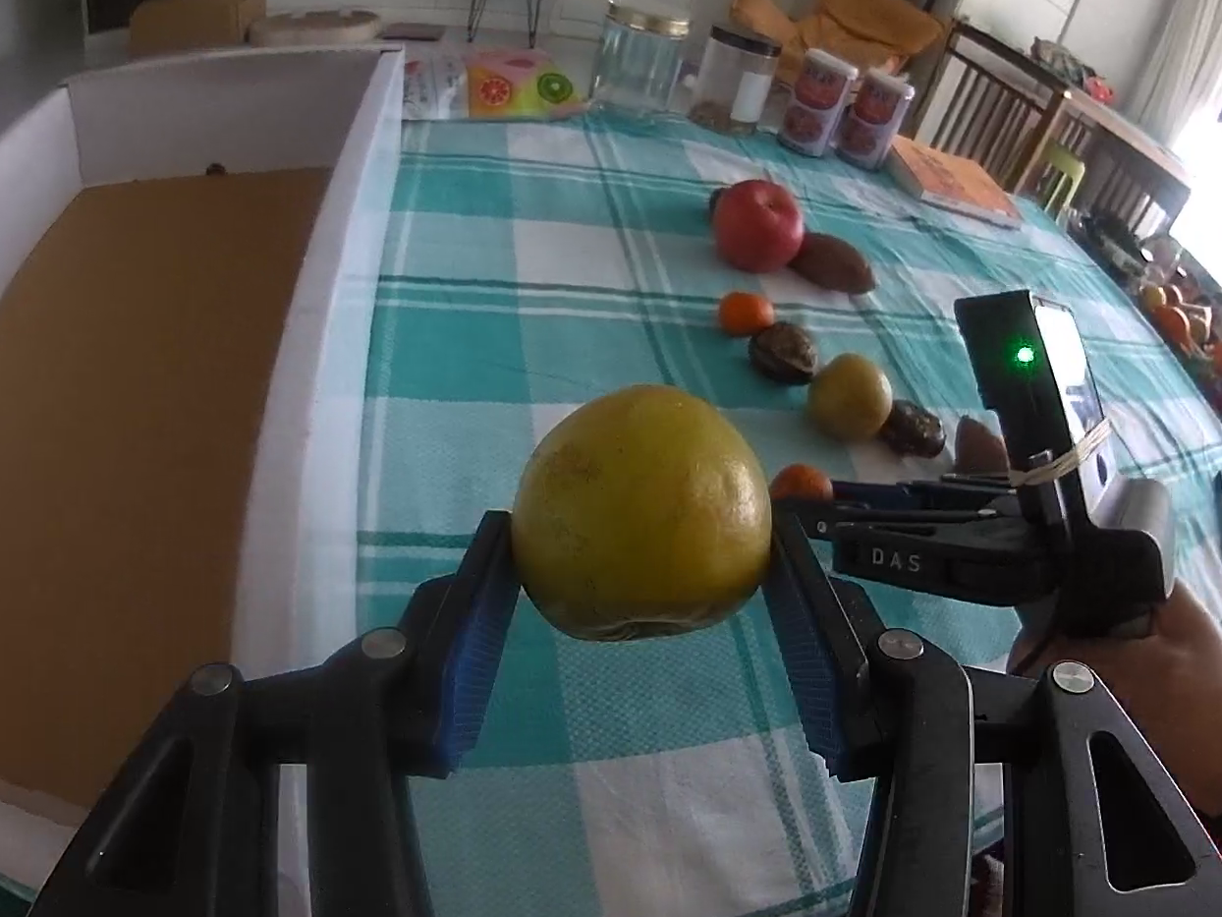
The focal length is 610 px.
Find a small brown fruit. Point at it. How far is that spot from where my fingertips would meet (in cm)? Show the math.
Where the fingertips would meet: pixel (636, 528), depth: about 13.1 cm
Small brown fruit: pixel (783, 352), depth: about 34.6 cm
Forward = object depth - fingertip depth = 34.6 - 13.1 = 21.5 cm
Right of the fingertips: about 8.5 cm
Down from the fingertips: about -4.5 cm
Straight-line distance = sqrt(forward^2 + right^2 + down^2) = sqrt(21.5^2 + 8.5^2 + (-4.5)^2) = 23.6 cm
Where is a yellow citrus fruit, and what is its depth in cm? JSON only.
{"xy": [641, 507], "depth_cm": 9.8}
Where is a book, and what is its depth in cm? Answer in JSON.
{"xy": [941, 179], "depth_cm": 68.2}
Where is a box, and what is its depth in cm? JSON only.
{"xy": [204, 19], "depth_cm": 172.2}
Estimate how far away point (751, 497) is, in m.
0.105
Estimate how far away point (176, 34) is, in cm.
171.3
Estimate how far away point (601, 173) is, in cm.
49.8
